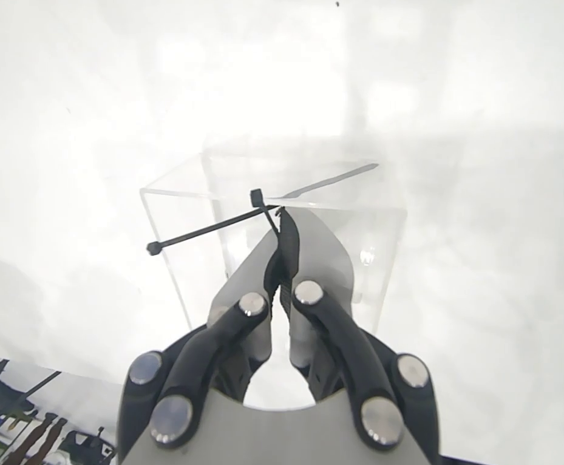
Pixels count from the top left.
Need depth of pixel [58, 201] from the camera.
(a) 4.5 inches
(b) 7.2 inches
(b) 7.2 inches
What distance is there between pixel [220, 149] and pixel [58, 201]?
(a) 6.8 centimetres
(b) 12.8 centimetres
(b) 12.8 centimetres
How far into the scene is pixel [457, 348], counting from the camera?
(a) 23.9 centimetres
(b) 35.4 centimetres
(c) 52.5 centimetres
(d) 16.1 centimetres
(d) 16.1 centimetres
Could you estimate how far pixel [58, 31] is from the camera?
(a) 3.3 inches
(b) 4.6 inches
(b) 4.6 inches
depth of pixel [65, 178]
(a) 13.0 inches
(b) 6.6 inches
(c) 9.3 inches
(b) 6.6 inches
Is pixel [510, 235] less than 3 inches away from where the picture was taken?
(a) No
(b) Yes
(a) No
